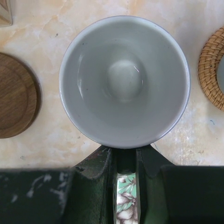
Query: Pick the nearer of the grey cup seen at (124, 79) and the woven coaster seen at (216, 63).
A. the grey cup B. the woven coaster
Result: A
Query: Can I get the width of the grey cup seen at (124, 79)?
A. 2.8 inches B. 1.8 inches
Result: A
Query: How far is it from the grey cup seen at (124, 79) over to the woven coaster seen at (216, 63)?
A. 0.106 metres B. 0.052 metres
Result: A
